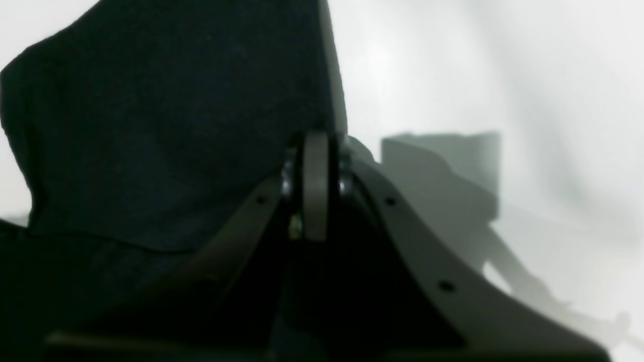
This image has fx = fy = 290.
Estimate depth: the spot at pixel <429, 18>. No need to be exact.
=> Approximately 130mm
Estimate depth: the spot at pixel <570, 58>. No need to be exact.
=> Approximately 119mm
Estimate depth: the spot at pixel <605, 132>. No need to be exact.
=> Approximately 120mm
Estimate depth: the spot at pixel <597, 179>. No need to be exact.
=> Approximately 124mm
Estimate depth: the spot at pixel <392, 114>. No need to be exact.
=> Approximately 140mm
Estimate depth: the spot at pixel <591, 83>. No need to be exact.
=> Approximately 119mm
I want to know how far the spot at pixel <451, 151> is from the camera. No need to be exact.
=> Approximately 137mm
